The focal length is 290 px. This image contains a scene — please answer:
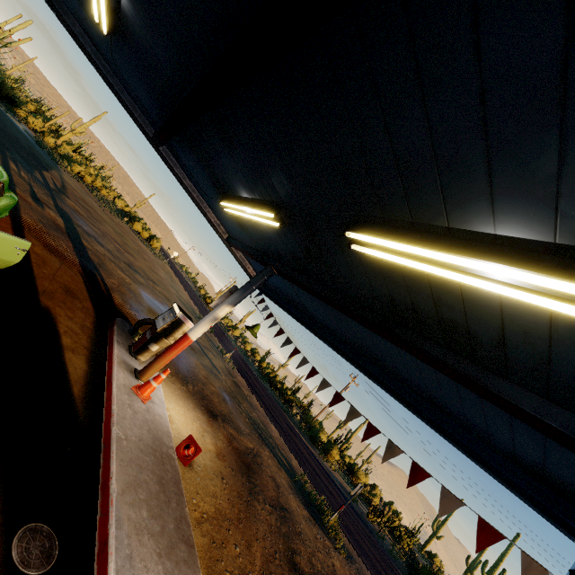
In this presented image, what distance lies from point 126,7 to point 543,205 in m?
5.68

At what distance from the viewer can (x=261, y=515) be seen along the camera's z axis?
6.77 metres

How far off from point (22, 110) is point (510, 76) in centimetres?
4244

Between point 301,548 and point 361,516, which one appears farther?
point 361,516

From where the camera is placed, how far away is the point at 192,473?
565cm

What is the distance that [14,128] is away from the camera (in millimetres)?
19328

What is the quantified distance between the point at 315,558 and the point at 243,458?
9.80 ft

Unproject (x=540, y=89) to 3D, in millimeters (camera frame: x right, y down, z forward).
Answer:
(1116, -874, 1269)

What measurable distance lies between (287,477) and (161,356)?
24.9 ft

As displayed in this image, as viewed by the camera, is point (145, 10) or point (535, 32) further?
point (145, 10)

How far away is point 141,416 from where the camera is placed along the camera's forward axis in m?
5.29

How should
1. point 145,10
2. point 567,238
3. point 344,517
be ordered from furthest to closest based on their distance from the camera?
point 344,517
point 145,10
point 567,238

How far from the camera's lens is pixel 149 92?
6.01 metres

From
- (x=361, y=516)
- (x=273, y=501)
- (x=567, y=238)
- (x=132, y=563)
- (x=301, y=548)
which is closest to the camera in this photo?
(x=567, y=238)

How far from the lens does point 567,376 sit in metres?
2.27

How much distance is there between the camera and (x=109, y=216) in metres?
30.0

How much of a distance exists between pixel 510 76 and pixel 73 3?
8715 millimetres

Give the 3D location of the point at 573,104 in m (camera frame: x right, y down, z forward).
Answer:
(1.21, -0.78, 1.22)

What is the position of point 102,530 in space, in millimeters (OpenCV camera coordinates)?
(-2024, 2665, 3152)

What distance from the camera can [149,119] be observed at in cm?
770

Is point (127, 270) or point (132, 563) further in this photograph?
point (127, 270)

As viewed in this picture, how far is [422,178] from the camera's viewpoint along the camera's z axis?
2074 mm

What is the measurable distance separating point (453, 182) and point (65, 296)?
7.97m
